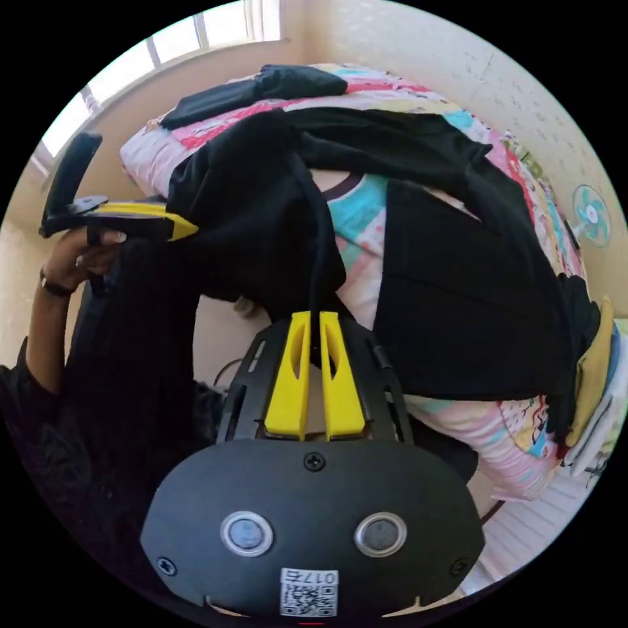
> In the actual world, the spot at pixel (269, 366) is how far from the spot at pixel (347, 420) in m? Reply in plain English.
The actual distance between the spot at pixel (269, 366) and the spot at pixel (347, 420) is close to 0.042 m.
> Where along the depth axis is the spot at pixel (289, 420), counting from the camera in m? Reply in plain English.
The depth of the spot at pixel (289, 420) is 0.061 m.
> Are the camera and the spot at pixel (347, 420) separated by more than 0.1 m? Yes or no?
no
> Does the spot at pixel (269, 366) fall at a range of less than 0.1 m from the camera? Yes or no?
yes
> I need to know which of the spot at pixel (233, 460) and the spot at pixel (273, 347) is farther from the camera. Reply in plain English.
Between the spot at pixel (233, 460) and the spot at pixel (273, 347), the one lying at greater depth is the spot at pixel (273, 347).
> The spot at pixel (263, 382) — depth in m? Reply in plain English.
In camera coordinates, the spot at pixel (263, 382) has a depth of 0.075 m.
